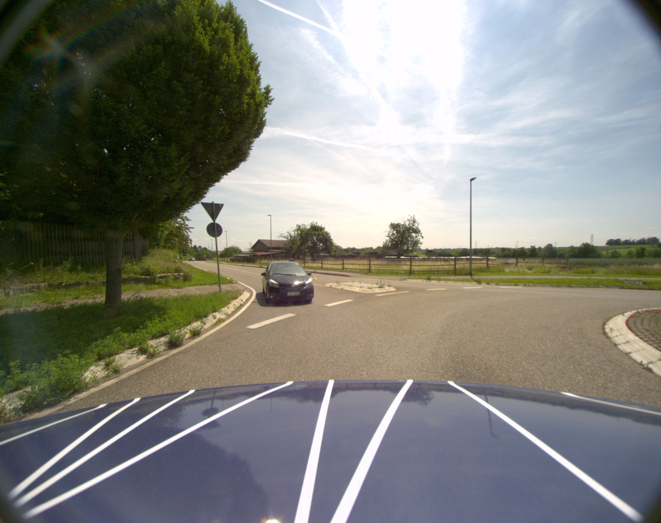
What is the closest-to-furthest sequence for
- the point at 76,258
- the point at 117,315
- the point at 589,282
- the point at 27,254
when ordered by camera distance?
the point at 117,315
the point at 27,254
the point at 76,258
the point at 589,282

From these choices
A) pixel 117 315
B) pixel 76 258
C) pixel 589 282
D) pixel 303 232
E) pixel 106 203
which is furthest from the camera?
pixel 303 232

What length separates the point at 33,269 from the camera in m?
9.63

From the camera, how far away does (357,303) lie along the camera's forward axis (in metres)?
9.11

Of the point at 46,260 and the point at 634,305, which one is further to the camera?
the point at 46,260

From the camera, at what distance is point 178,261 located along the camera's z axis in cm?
1921

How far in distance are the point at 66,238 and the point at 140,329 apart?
1142 centimetres

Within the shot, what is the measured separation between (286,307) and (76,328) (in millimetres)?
5036

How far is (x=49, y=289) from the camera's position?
9.19m

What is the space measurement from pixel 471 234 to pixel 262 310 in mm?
19217

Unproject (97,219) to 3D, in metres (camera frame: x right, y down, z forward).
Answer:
(-5.48, -1.05, 5.42)

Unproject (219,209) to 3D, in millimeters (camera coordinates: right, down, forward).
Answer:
(-4472, -2175, 9246)

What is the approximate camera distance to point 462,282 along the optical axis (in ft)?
53.0

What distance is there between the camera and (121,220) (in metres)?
5.54

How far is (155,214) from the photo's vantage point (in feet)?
20.2

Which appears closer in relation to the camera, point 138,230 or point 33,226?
point 138,230

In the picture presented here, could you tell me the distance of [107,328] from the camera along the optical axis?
5.03 meters

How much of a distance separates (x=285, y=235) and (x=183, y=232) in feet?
92.6

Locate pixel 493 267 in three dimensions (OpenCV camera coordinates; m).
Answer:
(15.32, 0.34, 21.98)

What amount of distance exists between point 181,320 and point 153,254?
1440 cm

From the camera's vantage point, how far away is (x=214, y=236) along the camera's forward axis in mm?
9080

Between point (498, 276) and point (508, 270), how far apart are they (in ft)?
9.92

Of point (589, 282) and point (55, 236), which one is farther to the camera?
point (589, 282)
